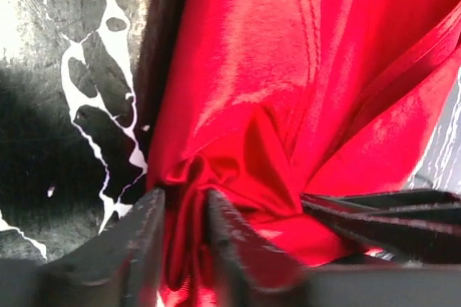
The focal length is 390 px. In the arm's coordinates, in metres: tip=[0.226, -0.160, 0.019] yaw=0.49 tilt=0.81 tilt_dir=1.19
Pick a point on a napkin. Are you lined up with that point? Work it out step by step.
Napkin: pixel (320, 53)
Spot straight below the gripper: (185, 197)
Offset right in the image ≈ 0.084 m
Offset up in the image ≈ 0.046 m
Image right, in the arm's axes = (cos(yaw), sin(yaw)) = (cos(0.49), sin(0.49)) = (0.882, 0.471)
Image up, in the arm's axes = (-sin(yaw), cos(yaw)) = (-0.471, 0.882)
Move = offset right × image right + offset up × image up = 0.084 × (0.882, 0.471) + 0.046 × (-0.471, 0.882) = (0.052, 0.080) m
New position = tip + move = (0.226, -0.160) + (0.052, 0.080) = (0.278, -0.080) m
Length of the move = √(0.052² + 0.080²) = 0.095 m
Lined up (within 0.02 m)? 0.095 ≥ 0.02, so no
